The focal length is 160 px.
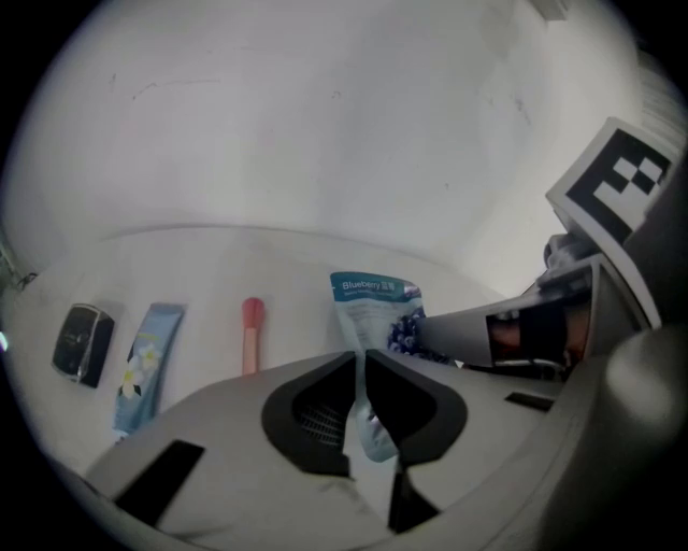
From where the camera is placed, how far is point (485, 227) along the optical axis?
25.7 cm

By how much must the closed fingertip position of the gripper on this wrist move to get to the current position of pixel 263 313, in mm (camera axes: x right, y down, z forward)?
(-77, -20, 10)

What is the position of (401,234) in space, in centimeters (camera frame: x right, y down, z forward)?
(8.1, -6.0, 23.9)

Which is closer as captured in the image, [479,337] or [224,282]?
[479,337]

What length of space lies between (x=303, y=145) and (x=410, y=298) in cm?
19.2

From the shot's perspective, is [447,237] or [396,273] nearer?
[396,273]

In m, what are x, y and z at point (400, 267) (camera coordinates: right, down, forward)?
(0.073, -0.008, 0.222)

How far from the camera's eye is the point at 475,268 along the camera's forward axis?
0.332 metres

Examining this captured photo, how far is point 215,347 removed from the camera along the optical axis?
9.0 cm

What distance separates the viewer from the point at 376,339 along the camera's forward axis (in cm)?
12.6

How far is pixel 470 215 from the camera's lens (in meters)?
0.234

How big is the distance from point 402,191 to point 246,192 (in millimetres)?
193

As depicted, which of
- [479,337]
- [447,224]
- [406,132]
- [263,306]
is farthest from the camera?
[447,224]

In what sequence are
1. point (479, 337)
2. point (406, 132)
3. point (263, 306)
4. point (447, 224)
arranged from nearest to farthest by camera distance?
point (479, 337)
point (263, 306)
point (406, 132)
point (447, 224)

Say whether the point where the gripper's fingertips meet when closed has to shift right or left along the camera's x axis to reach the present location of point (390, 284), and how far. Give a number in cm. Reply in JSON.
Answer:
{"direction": "right", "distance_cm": 3.2}

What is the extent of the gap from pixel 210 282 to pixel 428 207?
28.0 centimetres

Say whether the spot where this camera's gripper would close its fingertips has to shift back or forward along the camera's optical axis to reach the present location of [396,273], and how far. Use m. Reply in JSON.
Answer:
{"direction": "forward", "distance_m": 0.098}

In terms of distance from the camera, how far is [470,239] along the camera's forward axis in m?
0.270

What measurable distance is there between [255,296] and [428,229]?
0.834ft

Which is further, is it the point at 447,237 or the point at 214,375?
the point at 447,237

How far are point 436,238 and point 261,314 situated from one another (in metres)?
0.276

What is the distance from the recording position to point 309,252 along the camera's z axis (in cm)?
18.5

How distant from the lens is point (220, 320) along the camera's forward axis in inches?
4.09

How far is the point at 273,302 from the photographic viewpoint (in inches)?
5.09

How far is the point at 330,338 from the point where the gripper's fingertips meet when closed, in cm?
2.7

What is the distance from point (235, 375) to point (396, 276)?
0.194 meters

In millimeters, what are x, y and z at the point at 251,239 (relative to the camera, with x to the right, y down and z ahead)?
(-114, -39, 170)
